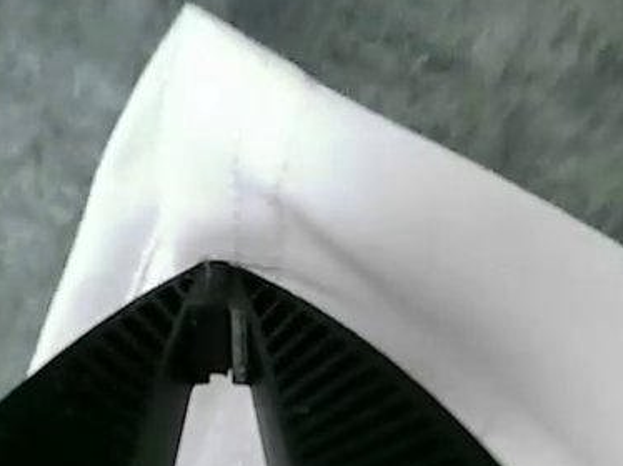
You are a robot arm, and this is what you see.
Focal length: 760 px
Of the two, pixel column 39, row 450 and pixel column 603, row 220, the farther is pixel column 603, row 220.
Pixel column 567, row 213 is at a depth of 12.4 centimeters.
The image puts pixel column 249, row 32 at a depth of 10.9 centimeters.
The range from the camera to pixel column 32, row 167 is 11.3 centimeters.
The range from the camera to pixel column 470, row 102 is 11.6 centimeters.
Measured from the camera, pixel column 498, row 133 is 11.8 centimeters away.
